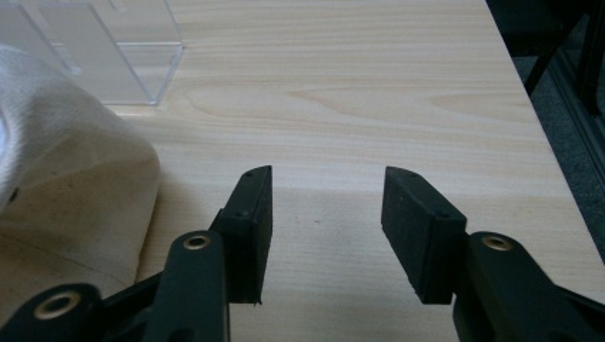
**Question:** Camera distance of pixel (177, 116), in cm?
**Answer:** About 19.5 cm.

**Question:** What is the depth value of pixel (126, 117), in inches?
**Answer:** About 7.8 in.

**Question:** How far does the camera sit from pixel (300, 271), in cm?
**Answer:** About 13.9 cm.

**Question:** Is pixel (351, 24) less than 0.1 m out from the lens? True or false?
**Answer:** False.

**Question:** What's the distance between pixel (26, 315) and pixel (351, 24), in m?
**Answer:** About 0.244 m.

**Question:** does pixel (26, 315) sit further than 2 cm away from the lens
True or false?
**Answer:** True.

